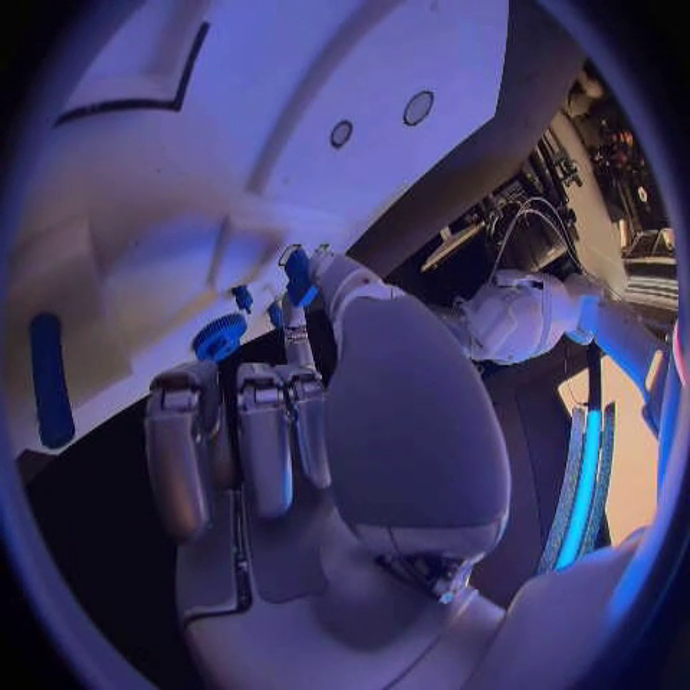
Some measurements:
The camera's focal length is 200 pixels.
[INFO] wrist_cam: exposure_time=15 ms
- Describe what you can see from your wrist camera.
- A grey and white robotic hand with jointed fingers fills the lower middle of the view, next to a large pale surface with several blue parts near it. Another white robotic arm or hand is visible to the right, along with a glowing cyan strip. The background on the right is cluttered with dark equipment and cables.
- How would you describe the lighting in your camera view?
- Dim, with a blue-purple tint
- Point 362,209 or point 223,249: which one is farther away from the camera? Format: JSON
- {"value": "point 362,209"}
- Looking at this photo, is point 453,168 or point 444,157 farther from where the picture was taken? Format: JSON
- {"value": "point 453,168"}
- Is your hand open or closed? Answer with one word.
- Closed
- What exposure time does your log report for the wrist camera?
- The log reports an exposure time of 15 ms.
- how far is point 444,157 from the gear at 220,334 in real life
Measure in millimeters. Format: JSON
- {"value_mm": 258}
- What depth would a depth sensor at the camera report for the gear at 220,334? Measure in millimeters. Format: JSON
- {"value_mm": 165}
